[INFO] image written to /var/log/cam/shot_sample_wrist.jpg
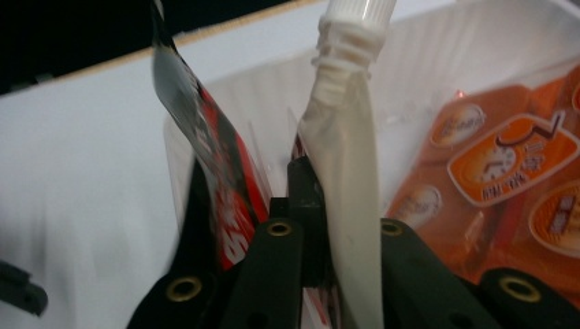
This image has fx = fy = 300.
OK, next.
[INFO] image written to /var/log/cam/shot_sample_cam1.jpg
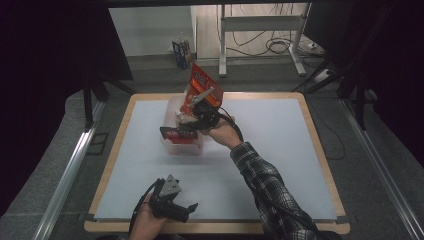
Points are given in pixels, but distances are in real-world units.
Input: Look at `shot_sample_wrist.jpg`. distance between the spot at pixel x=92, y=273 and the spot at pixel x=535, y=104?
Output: 300 mm.
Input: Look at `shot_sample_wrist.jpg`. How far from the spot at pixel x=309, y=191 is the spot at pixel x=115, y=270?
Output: 196 mm.
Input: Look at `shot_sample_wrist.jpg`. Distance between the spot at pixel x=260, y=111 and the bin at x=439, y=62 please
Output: 135 mm.
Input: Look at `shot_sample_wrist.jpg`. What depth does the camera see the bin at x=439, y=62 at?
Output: 213 mm.
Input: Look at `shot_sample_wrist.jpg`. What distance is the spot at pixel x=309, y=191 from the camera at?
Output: 85 mm.
